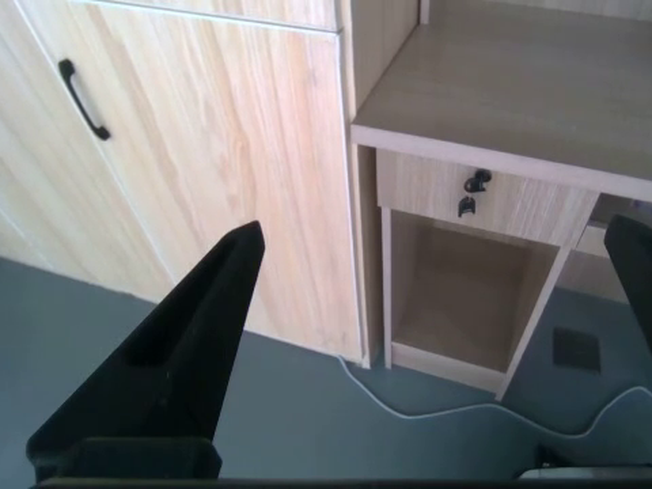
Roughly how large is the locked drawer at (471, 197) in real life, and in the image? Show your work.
Actual size ~ 28.8 cm
Opposite edges: (378, 178), (587, 221)
Size in the image = sqrt((587 - 378)**2 + (221 - 178)**2) = 213 px
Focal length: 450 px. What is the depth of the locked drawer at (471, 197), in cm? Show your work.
Depth = focal length * actual size / size in the image = 450 * 28.8 / 213 = 60.8 cm
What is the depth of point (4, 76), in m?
0.670
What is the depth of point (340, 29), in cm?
48.4
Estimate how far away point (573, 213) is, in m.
0.584
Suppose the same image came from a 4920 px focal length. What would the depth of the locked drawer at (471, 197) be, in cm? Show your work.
Depth = focal length * actual size / size in the image = 4920 * 28.8 / 213 = 665.2 cm
